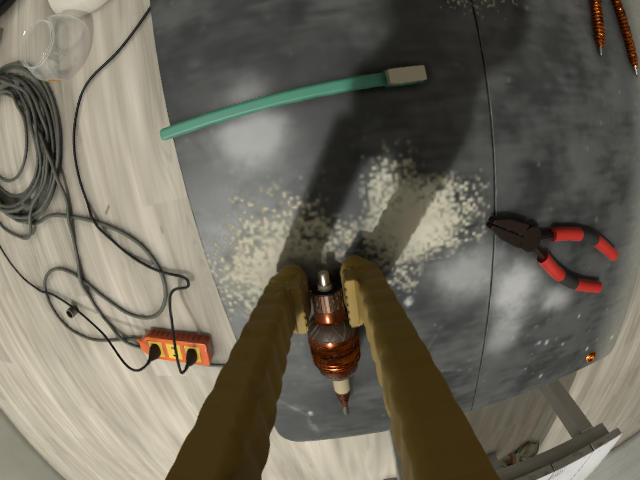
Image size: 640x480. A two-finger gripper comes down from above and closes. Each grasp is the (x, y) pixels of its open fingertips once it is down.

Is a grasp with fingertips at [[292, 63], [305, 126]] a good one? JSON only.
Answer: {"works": true}

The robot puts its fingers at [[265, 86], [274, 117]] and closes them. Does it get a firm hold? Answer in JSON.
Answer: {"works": true}

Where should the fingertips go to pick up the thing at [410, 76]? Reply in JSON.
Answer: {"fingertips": [[280, 74], [291, 120]]}

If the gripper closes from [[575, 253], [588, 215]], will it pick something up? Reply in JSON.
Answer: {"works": true}

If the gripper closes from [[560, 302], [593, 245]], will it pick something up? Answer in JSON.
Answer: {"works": false, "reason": "finger_hits_object"}

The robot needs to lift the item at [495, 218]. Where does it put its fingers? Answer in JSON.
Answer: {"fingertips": [[559, 248], [569, 213]]}

